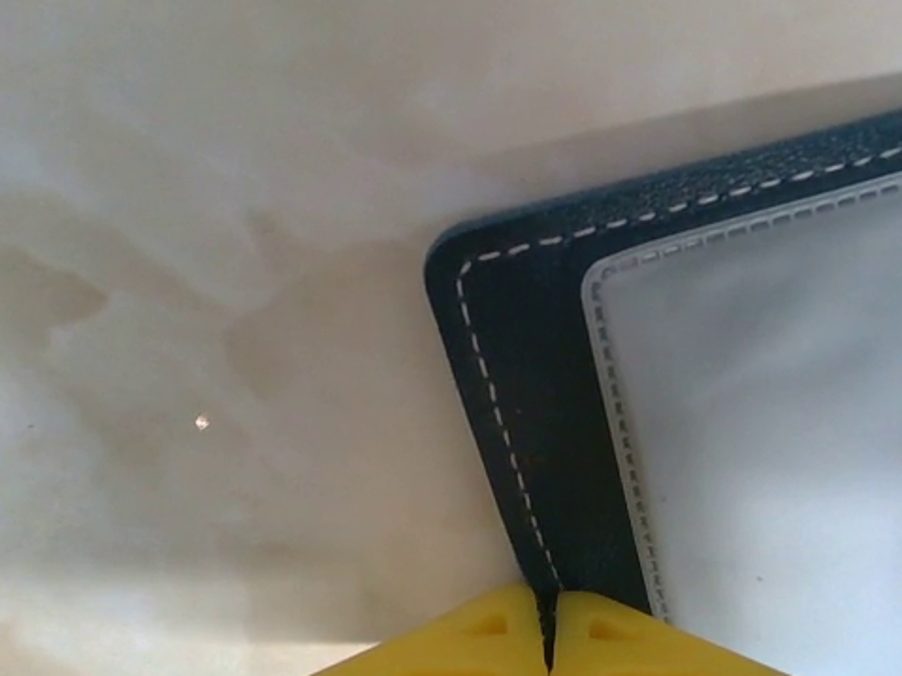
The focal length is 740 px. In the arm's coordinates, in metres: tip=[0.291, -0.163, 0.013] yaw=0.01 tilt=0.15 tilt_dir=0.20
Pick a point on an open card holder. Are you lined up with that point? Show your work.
Open card holder: pixel (522, 370)
Where the gripper would land: (550, 615)
Offset right in the image ≈ -0.004 m
Offset up in the image ≈ 0.037 m
Image right, in the arm's axes = (cos(yaw), sin(yaw)) = (cos(0.01), sin(0.01)) = (1.000, 0.010)
Image up, in the arm's axes = (-sin(yaw), cos(yaw)) = (-0.010, 1.000)
Move = offset right * image right + offset up * image up = -0.004 * (1.000, 0.010) + 0.037 * (-0.010, 1.000) = (-0.004, 0.037) m
Goal = tip + move = (0.291, -0.163) + (-0.004, 0.037) = (0.287, -0.126) m
Distance to move = sqrt((-0.004)^2 + 0.037^2) = 0.037 m
Lined up (within 0.02 m)? 0.037 >= 0.02, so no
